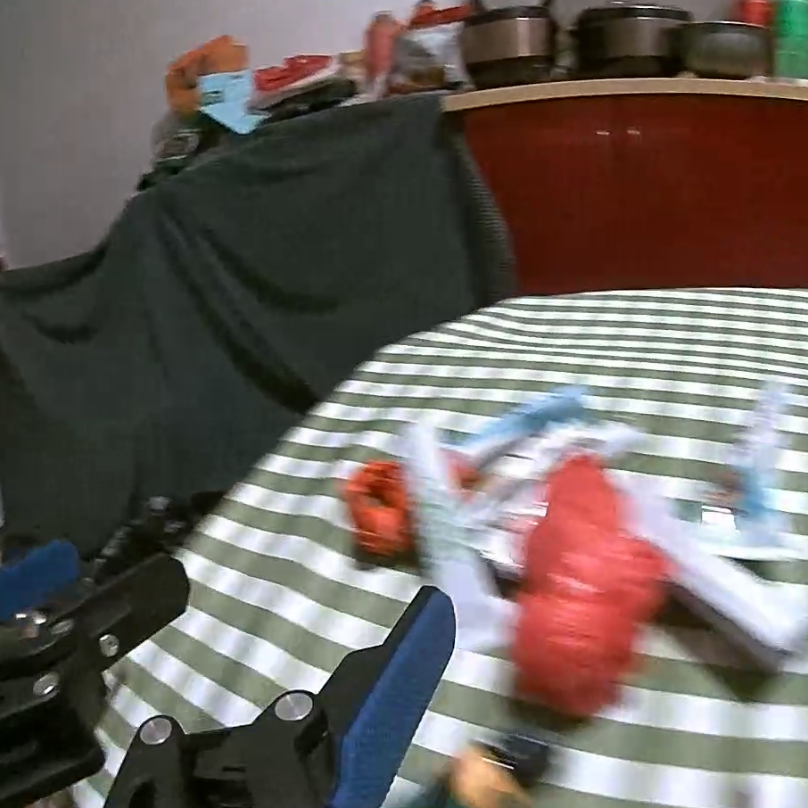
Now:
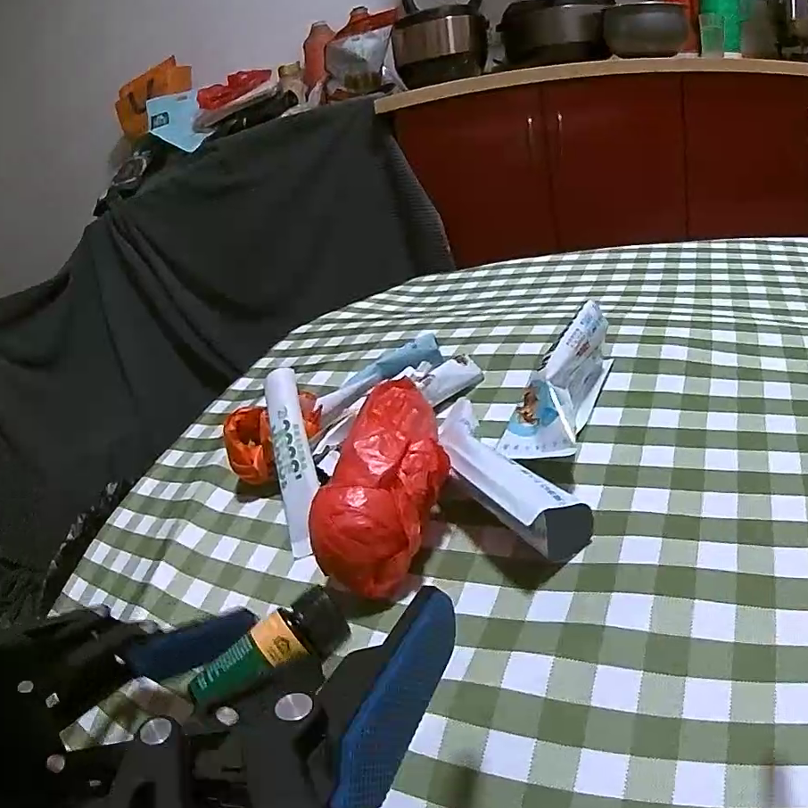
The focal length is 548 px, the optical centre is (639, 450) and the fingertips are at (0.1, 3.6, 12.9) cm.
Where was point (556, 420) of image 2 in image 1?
[765, 515]
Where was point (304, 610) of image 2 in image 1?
[521, 751]
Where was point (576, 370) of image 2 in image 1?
[772, 456]
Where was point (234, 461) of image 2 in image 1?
[359, 526]
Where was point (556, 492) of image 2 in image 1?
[778, 597]
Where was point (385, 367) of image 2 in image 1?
[530, 421]
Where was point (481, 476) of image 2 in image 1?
[703, 582]
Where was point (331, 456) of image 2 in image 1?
[496, 537]
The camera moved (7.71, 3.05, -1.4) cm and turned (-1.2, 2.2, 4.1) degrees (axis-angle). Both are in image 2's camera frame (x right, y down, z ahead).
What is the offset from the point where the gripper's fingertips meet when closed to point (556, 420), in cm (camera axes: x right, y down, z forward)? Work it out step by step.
Match in image 1: (765, 515)
Lens distortion: small
With the camera's turn undone = (765, 515) rotated by (1.2, -2.2, -4.1) degrees = (747, 495)
Parallax in x = 747 − 556 = 191 px
Pixels from centre = 747 − 639 = 108 px
Depth = (focal length × move right − pixels from centre × move ahead) ÷ parallax = (548 × 7.71 − 108 × (-1.4)) ÷ 191 = (4225.08 − (-151.2)) ÷ 191 = 4376.28 ÷ 191 = 22.9 cm
Right of the camera = (x − centre x) × depth ÷ focal length = (556 − 639) × 22.9 ÷ 548 = -3.5 cm
Down from the camera = (y − centre y) × depth ÷ focal length = (420 − 450) × 22.9 ÷ 548 = -1.3 cm
Offset = (right, down, depth) − fingertips = (-3.5, -1.3, 22.9) − (0.1, 3.6, 12.9) = (-3.6, -4.9, 10.0) cm
Between the fingers? no
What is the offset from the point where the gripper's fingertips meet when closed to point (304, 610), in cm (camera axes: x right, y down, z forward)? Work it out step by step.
Match in image 1: (521, 751)
Lens distortion: too large to triangulate
Estimated depth ≈ 15.5 cm
Right of the camera ≈ -11.4 cm
Down from the camera ≈ 5.5 cm
Offset = (right, down, depth) − fingertips = (-11.4, 5.5, 15.5) − (0.1, 3.6, 12.9) = (-11.5, 1.9, 2.6) cm
Between the fingers? no
